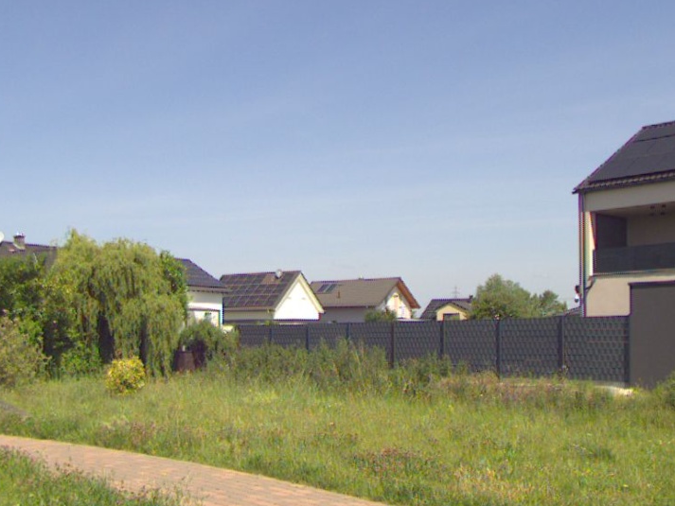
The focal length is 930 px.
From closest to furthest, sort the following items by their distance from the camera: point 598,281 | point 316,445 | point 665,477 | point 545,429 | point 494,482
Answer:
point 494,482, point 665,477, point 316,445, point 545,429, point 598,281

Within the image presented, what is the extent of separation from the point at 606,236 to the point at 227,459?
94.5 ft

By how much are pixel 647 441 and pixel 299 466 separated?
4260 mm

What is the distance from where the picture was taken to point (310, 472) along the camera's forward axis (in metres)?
8.80

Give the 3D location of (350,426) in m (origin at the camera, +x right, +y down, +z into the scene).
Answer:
(0.14, 2.06, 11.47)

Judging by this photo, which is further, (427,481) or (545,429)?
(545,429)

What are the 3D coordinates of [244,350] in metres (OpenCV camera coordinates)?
(-4.16, 4.12, 40.71)

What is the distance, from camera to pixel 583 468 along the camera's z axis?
27.9ft

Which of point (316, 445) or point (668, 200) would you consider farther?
point (668, 200)

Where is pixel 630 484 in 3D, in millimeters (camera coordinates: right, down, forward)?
(2493, 1938, 8302)

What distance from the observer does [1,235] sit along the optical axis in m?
65.1

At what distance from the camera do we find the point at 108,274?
42117 mm

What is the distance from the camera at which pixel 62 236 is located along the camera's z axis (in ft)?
150

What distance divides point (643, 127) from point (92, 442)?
30.4 metres

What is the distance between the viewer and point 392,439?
10893mm

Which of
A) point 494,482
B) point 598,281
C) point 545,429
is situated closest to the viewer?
point 494,482

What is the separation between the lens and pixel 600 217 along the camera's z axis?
36.0 meters

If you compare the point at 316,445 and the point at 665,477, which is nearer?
the point at 665,477

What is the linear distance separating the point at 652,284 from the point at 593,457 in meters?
21.6

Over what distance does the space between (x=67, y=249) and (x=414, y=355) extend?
19.1m

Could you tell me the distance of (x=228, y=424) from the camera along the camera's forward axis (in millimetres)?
11398

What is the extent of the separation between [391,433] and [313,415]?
6.67 ft

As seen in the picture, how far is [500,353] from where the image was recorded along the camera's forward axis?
1347 inches
